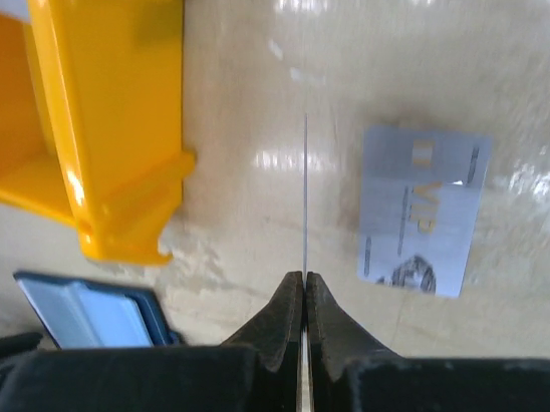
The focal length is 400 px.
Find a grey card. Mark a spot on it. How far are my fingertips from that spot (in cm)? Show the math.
Where the fingertips would meet: at (305, 281), depth ≈ 14.9 cm
Grey card: at (423, 177), depth ≈ 17.8 cm
Ahead = object depth - fingertip depth = 17.8 - 14.9 = 2.9 cm
Right of the fingertips ≈ 5.3 cm
Down from the fingertips ≈ -4.3 cm
Distance = √(ahead² + right² + down²) = √(2.9² + 5.3² + (-4.3)²) = 7.4 cm
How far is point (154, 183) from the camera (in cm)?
18.4
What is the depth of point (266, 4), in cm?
16.4
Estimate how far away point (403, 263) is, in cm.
20.4
